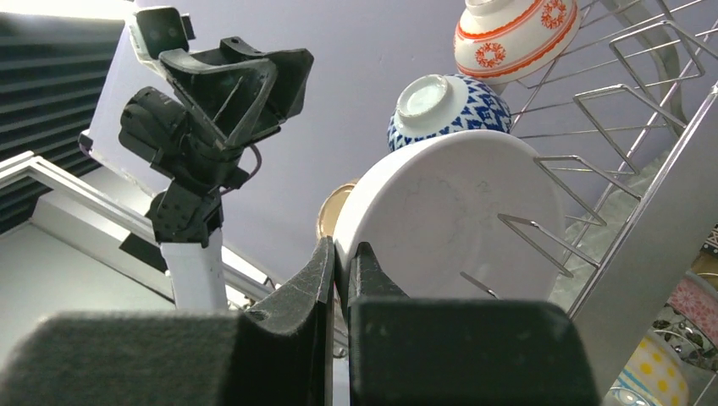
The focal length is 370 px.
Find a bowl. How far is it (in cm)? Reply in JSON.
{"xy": [515, 33], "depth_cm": 30.1}
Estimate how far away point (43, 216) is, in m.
3.082
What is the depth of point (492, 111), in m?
0.299
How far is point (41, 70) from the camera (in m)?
2.327
